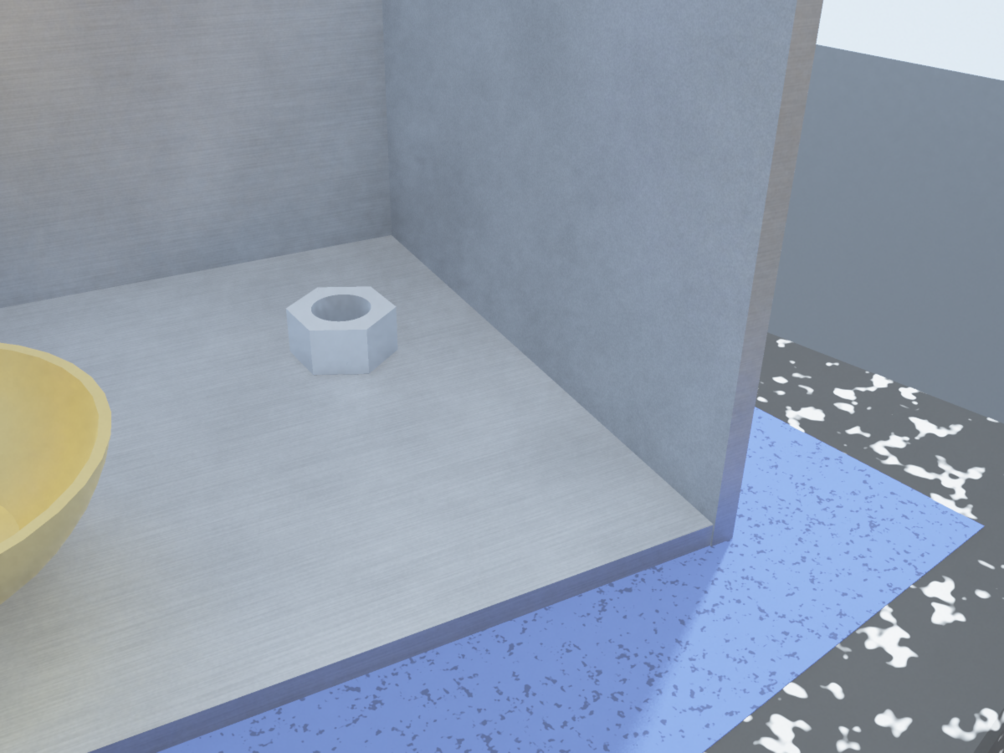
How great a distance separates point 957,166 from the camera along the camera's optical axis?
3.385 m

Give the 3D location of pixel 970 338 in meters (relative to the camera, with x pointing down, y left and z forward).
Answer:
(-0.087, -1.070, 2.356)

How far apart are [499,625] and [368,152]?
234 millimetres

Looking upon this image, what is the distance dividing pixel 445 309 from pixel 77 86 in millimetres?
150

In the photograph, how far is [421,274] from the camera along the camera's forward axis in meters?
0.413

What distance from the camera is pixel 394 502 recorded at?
28.5cm

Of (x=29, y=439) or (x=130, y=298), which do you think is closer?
(x=29, y=439)

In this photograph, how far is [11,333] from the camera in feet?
1.196

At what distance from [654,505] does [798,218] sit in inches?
111.81

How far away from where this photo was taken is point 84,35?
352 mm

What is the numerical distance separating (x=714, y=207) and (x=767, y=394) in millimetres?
122

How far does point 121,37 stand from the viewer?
14.10 inches

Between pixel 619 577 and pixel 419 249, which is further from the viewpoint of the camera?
pixel 419 249

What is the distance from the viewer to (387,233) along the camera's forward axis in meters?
0.445

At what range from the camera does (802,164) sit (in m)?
3.372

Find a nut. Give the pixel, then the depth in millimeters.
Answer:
(342, 338), 337 millimeters

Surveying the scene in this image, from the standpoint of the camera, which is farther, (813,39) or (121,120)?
(121,120)

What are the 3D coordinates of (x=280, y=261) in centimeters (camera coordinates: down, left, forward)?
(-4.7, 9.0, 42.1)
